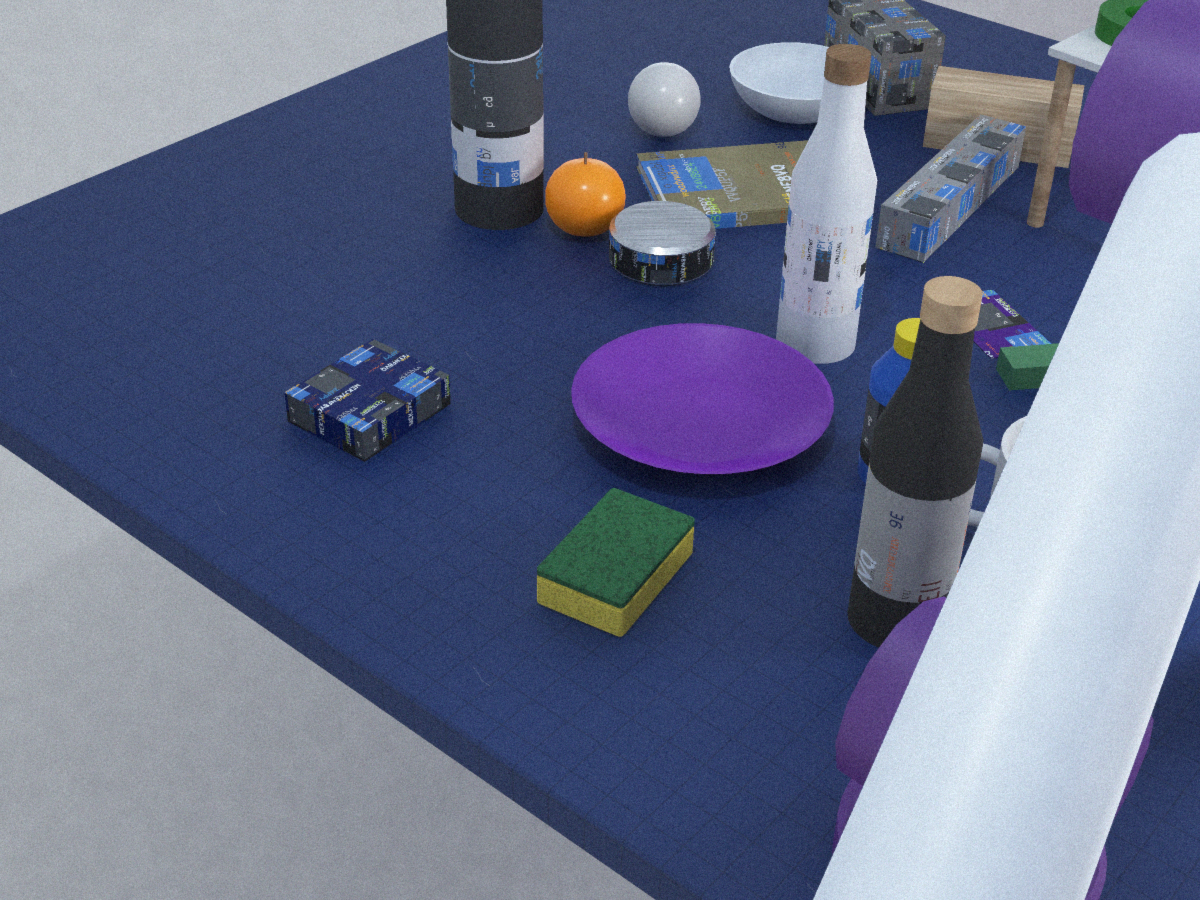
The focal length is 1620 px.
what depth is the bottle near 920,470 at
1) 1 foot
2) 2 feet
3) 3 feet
3

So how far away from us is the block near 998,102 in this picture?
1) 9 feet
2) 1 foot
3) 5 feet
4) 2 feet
3

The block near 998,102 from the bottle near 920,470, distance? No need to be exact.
2 feet

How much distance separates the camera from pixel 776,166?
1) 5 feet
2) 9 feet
1

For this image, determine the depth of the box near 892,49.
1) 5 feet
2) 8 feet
1

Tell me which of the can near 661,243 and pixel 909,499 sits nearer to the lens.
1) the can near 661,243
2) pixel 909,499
2

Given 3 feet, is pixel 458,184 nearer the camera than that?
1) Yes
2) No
2

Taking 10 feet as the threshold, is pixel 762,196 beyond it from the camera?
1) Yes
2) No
2

